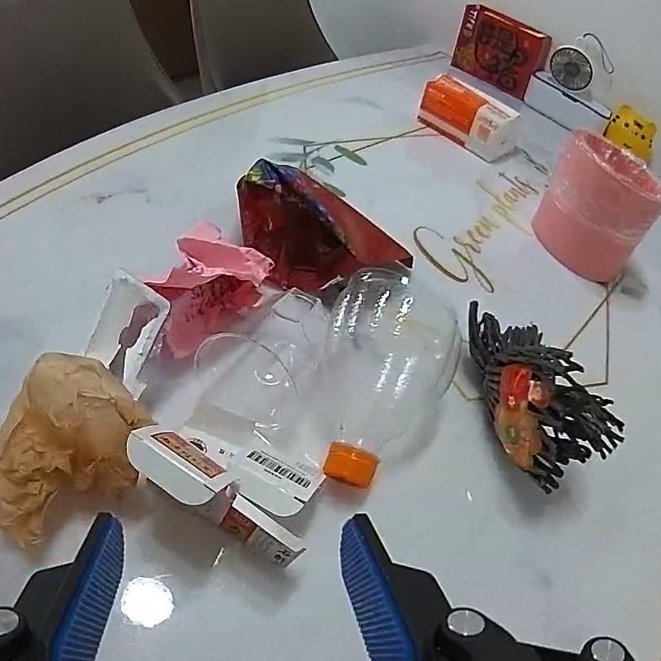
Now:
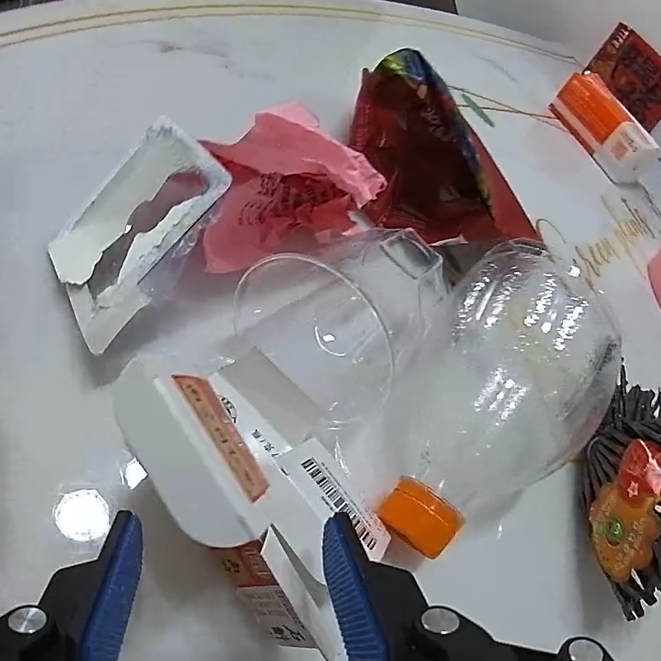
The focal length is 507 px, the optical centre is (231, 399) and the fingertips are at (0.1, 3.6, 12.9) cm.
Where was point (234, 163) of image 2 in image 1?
[170, 288]
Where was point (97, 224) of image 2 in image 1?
[99, 349]
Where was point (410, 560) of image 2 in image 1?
[350, 496]
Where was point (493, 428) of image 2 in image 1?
[396, 392]
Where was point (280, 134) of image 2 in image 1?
[195, 254]
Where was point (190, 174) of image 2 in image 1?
[146, 305]
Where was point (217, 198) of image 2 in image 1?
[166, 315]
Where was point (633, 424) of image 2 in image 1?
[501, 356]
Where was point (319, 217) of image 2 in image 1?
[237, 299]
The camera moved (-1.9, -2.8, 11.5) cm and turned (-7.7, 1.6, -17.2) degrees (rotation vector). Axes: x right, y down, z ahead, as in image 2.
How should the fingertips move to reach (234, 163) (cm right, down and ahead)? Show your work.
Same point in image 1: (170, 288)
Lens distortion: too large to triangulate
Estimated depth ~ 17.7 cm
Right of the camera ~ 0.1 cm
Down from the camera ~ -8.9 cm
From the fingertips = (right, down, depth) - fingertips = (0.1, -8.9, 17.7) - (0.1, 3.6, 12.9) = (0.0, -12.5, 4.8) cm
Would the fingertips close on that exact spot? no
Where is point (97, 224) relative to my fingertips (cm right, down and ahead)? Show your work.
Same point in image 1: (99, 349)
Lens distortion: too large to triangulate
Estimated depth ~ 19.3 cm
Right of the camera ~ -5.5 cm
Down from the camera ~ -7.1 cm
From the fingertips = (right, down, depth) - fingertips = (-5.5, -7.1, 19.3) - (0.1, 3.6, 12.9) = (-5.6, -10.7, 6.4) cm
Would the fingertips close on that exact spot? no
